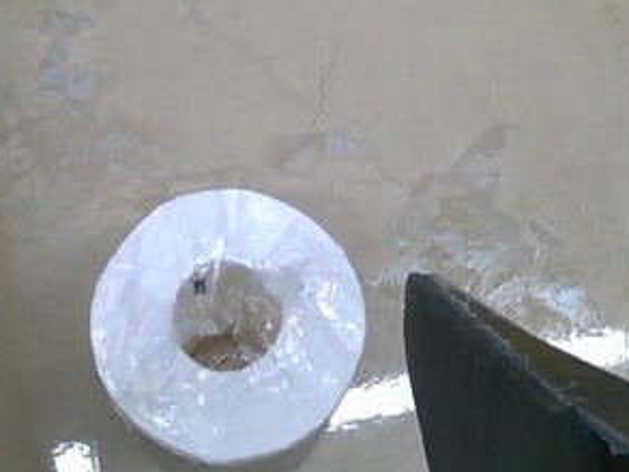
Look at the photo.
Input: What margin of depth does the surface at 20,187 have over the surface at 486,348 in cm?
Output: ~31.1 cm
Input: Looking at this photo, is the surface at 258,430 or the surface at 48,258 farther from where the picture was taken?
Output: The surface at 48,258
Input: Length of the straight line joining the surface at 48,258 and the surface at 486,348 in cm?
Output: ~33.6 cm
